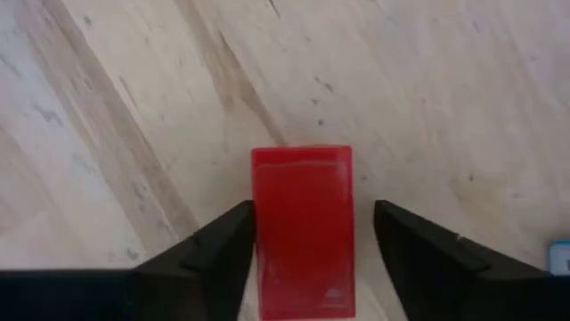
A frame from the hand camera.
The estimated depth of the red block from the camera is 0.10 metres.
